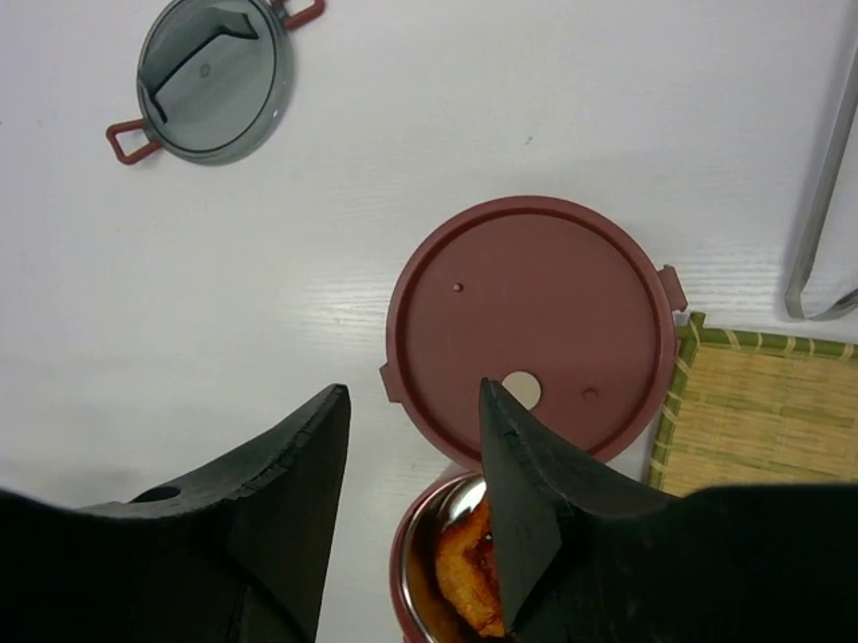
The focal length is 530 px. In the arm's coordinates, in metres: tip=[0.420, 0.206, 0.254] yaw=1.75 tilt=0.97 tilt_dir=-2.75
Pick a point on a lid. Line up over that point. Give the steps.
Lid: at (528, 294)
Going straight down, the gripper lands at: (524, 372)
Gap right in the picture ≈ 0.017 m
Gap up in the picture ≈ 0.043 m
Picture right, in the arm's axes = (cos(yaw), sin(yaw)) = (cos(1.75), sin(1.75)) = (-0.178, 0.984)
Picture up, in the arm's axes = (-sin(yaw), cos(yaw)) = (-0.984, -0.178)
Move = gap right × picture right + gap up × picture up = 0.017 × (-0.178, 0.984) + 0.043 × (-0.984, -0.178) = (-0.045, 0.009) m
Goal = tip + move = (0.420, 0.206) + (-0.045, 0.009) = (0.375, 0.215) m
Distance to move = √((-0.045)² + 0.009²) = 0.046 m
Lined up to begin with (within 0.02 m)? 0.046 ≥ 0.02, so no
